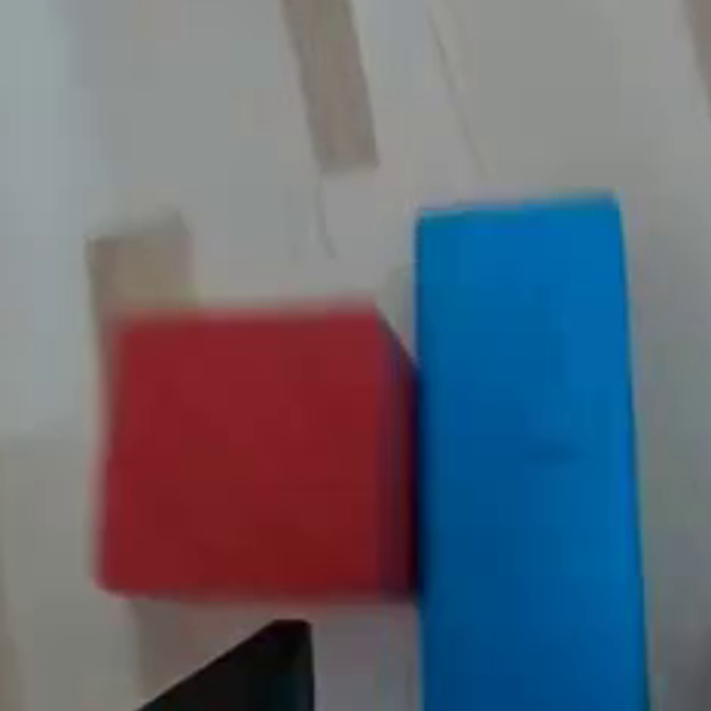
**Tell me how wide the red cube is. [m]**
0.032 meters

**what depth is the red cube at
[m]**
0.100 meters

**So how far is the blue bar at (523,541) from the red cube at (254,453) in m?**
0.030 meters

